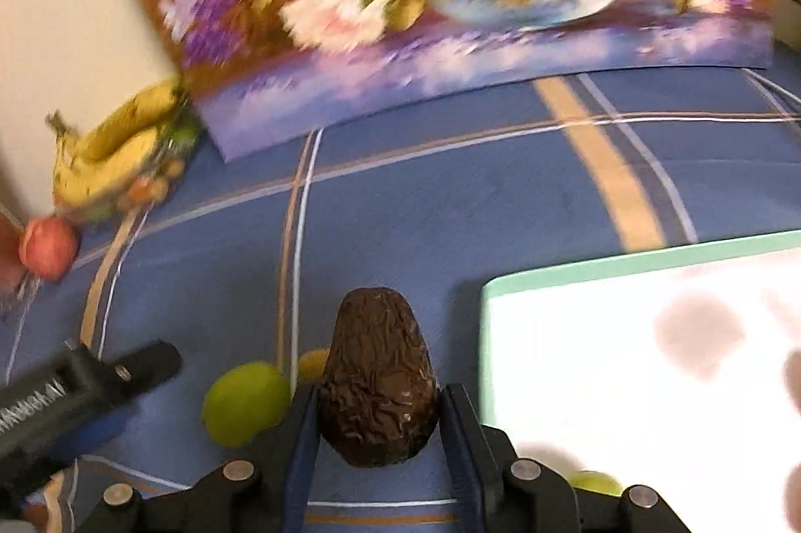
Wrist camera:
From the camera's view, which side of the green fruit at (x=248, y=398) faces away from the dark wrinkled avocado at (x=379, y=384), left or right, so a sideways reach there won't hit the dark wrinkled avocado?
(a) right
(b) left
b

A helper must lay a rope straight from the camera to one object. Which requires the longest rope, the green fruit at (x=248, y=398) or the dark wrinkled avocado?
(a) the green fruit
(b) the dark wrinkled avocado
a

Coming at the dark wrinkled avocado from the same side as the green fruit at (x=248, y=398): is that the right or left in the camera image?
(a) right
(b) left
b

Subtracting the camera distance of the dark wrinkled avocado from that of the green fruit at (x=248, y=398), is the result positive or negative?
(a) positive
(b) negative
a

